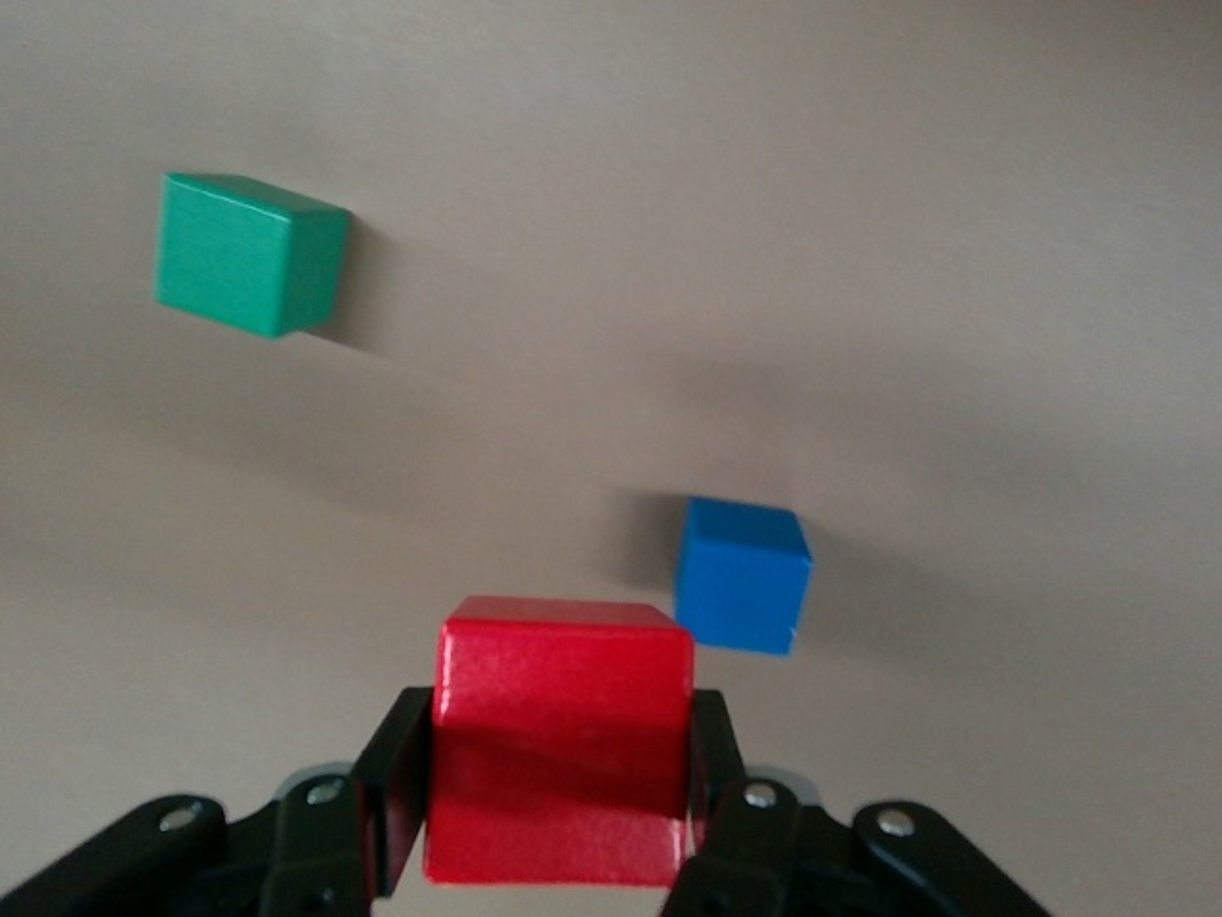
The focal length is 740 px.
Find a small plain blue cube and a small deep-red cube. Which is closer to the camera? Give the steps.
Small plain blue cube: at (739, 572), depth ≈ 30.1 cm
Small deep-red cube: at (556, 734), depth ≈ 14.7 cm
Depths: 14.7 < 30.1
Closer to the camera: small deep-red cube
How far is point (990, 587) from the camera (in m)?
0.345
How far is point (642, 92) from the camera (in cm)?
28.8
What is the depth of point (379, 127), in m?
0.300
